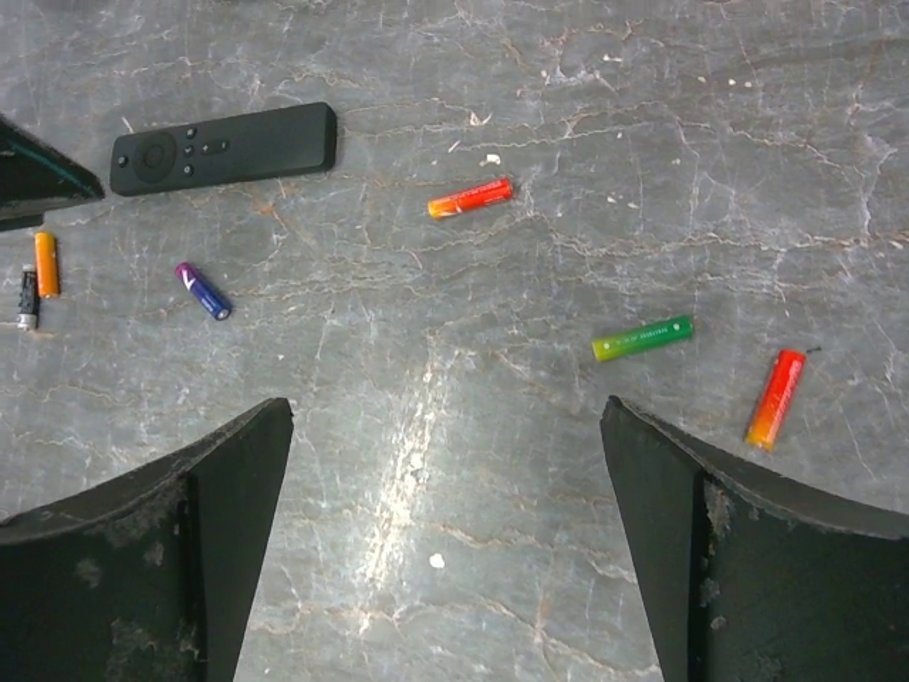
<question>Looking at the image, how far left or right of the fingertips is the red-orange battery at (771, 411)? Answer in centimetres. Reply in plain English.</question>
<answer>Seen from the wrist camera, the red-orange battery at (771, 411) is offset from the fingertips by 13.6 cm right.</answer>
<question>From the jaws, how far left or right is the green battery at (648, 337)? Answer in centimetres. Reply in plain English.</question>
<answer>Lining my fingers up with the green battery at (648, 337) takes a sideways move of 9.0 cm right.</answer>
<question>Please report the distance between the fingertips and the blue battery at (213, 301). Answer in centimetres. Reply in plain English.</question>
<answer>Measured at the fingertips, my distance to the blue battery at (213, 301) is 21.6 cm.</answer>
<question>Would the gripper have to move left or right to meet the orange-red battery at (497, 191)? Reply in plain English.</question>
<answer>With the gripper as reference, the orange-red battery at (497, 191) sits to the right.</answer>
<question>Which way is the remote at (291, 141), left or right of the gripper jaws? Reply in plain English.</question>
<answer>From the hand's current position, the remote at (291, 141) is to the left.</answer>
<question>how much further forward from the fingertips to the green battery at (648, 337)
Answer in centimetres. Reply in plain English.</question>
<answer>The remaining forward travel before the fingers are even with the green battery at (648, 337) is 7.6 cm.</answer>
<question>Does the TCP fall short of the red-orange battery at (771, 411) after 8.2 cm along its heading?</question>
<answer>No</answer>
